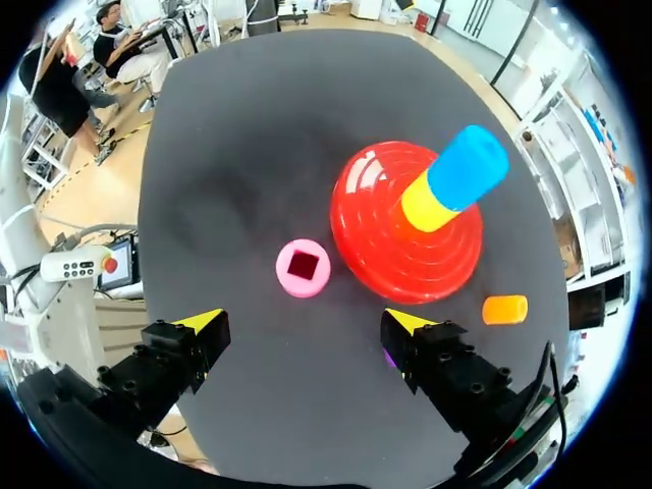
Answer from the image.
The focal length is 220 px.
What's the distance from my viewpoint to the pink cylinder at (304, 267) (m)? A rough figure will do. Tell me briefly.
Looking through the camera, the pink cylinder at (304, 267) is about 0.14 meters away.

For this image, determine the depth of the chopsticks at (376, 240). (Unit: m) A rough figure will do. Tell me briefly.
I can't tell, because I don't see any chopsticks.

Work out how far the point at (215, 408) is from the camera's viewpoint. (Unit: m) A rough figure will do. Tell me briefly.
The depth of the point at (215, 408) is 0.15 meters.

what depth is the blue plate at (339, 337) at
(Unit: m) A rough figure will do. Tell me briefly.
I don't see a blue plate.

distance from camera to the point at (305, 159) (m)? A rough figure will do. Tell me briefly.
The depth of the point at (305, 159) is 0.22 meters.

